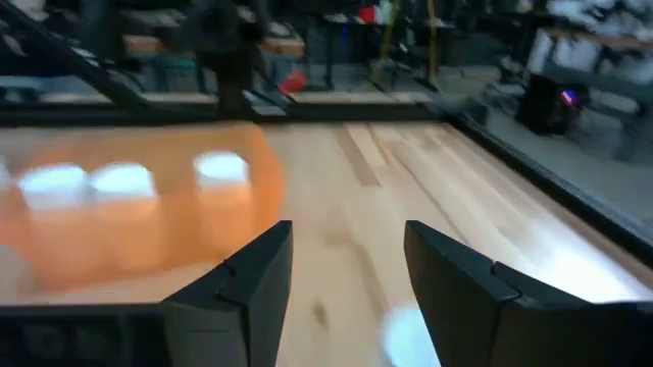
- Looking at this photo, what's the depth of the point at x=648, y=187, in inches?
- roughly 83.0 in
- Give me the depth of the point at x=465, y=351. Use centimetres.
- roughly 7.2 cm
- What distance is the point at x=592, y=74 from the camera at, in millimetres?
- roughly 2740 mm
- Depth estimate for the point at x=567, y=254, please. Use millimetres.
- roughly 284 mm
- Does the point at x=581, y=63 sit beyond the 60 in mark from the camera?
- yes
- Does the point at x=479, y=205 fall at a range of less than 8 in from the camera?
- no
